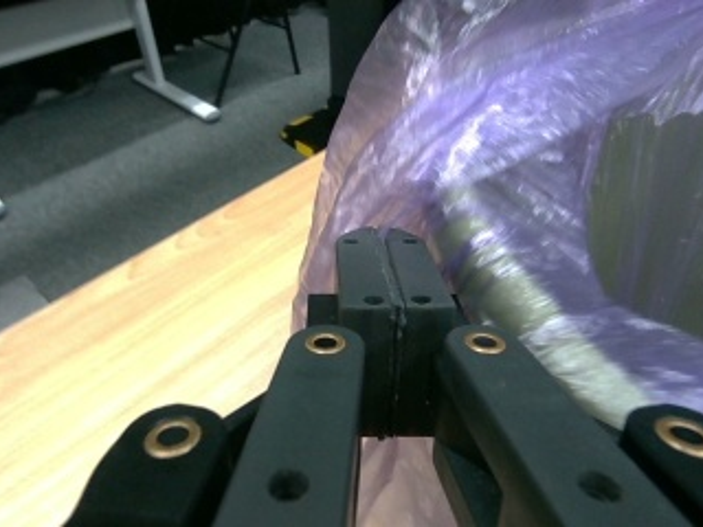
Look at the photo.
Which of the spot at pixel (x=220, y=266) and the spot at pixel (x=137, y=135) is at the greater distance from the camera?
A: the spot at pixel (x=220, y=266) B: the spot at pixel (x=137, y=135)
B
Which object lies further away from the lens, the spot at pixel (x=425, y=253) or the spot at pixel (x=110, y=187)?
A: the spot at pixel (x=425, y=253) B: the spot at pixel (x=110, y=187)
B
Give me the range from the camera to the spot at pixel (x=172, y=227).
A: 777 millimetres B: 1324 millimetres
B
what is distance of the spot at pixel (x=370, y=255) to the camera
A: 161 millimetres B: 99 millimetres
B
What's the z-distance of the spot at pixel (x=436, y=211) from the camera?
A: 118 millimetres B: 256 millimetres
A
What's the spatial distance between the spot at pixel (x=110, y=187) and the spot at pixel (x=137, y=135)?
A: 76 millimetres B: 600 millimetres C: 302 millimetres D: 152 millimetres
C
